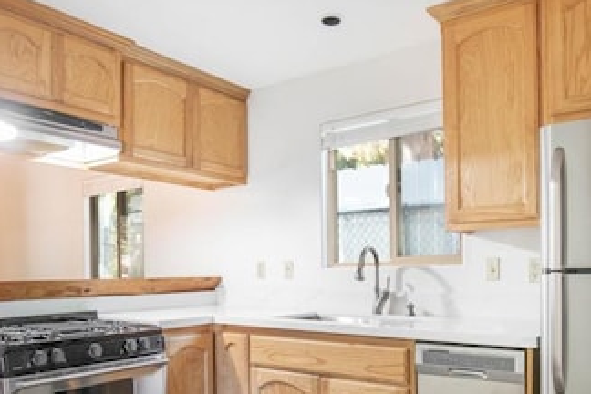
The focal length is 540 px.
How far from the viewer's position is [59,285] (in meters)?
2.94

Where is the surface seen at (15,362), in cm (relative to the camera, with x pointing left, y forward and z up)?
(109, 208, -65)

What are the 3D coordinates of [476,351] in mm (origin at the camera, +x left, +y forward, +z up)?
(-725, 2047, -617)

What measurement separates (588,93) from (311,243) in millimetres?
1784

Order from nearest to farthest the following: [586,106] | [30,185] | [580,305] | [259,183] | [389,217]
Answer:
1. [580,305]
2. [586,106]
3. [389,217]
4. [259,183]
5. [30,185]

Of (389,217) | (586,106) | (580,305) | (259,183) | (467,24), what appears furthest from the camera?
(259,183)

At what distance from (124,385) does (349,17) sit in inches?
81.6

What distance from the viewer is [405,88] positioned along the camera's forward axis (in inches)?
122

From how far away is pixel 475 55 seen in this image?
2553 millimetres

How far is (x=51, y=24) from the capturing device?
2753 millimetres

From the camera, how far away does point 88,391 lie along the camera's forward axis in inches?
92.0

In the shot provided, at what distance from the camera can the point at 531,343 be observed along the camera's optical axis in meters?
1.92

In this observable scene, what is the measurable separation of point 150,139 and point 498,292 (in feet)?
6.89

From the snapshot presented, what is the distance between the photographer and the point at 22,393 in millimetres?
2071

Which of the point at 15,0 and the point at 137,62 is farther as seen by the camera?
the point at 137,62

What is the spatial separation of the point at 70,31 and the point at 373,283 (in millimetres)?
2057

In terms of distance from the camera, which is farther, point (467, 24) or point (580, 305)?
point (467, 24)

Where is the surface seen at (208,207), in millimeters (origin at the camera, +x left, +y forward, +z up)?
(628, 3986, -92)

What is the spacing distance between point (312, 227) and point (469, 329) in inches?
55.3

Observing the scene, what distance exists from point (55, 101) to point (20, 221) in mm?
2755

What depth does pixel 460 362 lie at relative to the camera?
2.08 meters

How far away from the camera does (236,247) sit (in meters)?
3.79

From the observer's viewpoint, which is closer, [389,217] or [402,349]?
[402,349]
